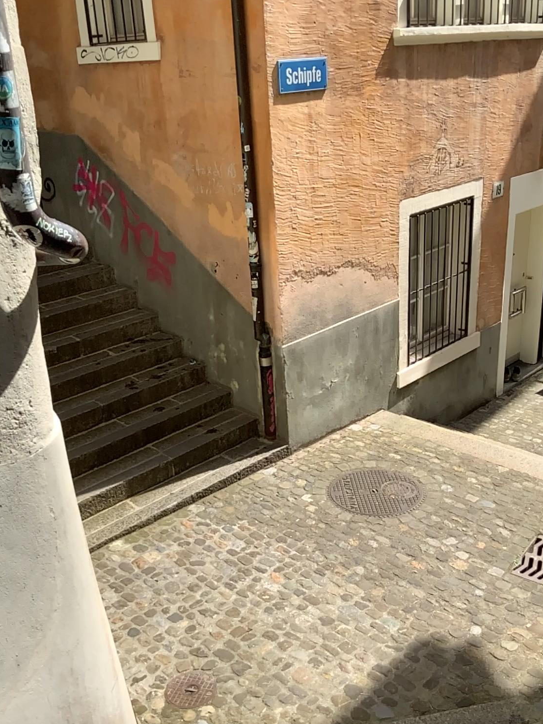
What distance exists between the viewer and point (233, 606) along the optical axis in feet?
15.2

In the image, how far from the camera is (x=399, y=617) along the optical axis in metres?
4.47

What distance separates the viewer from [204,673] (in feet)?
13.2

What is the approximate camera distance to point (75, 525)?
2.23 meters

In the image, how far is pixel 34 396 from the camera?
2026 millimetres

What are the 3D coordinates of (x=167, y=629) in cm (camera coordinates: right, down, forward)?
(-59, 151, 440)

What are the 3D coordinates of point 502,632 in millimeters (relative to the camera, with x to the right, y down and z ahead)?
(1289, 1510, 4287)

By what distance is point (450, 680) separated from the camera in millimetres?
3839

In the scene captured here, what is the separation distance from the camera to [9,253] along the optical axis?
181 cm

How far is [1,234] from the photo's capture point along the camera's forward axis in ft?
5.84

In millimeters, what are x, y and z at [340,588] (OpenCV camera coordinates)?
(429, 1408, 4812)

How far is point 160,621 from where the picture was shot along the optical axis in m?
4.48
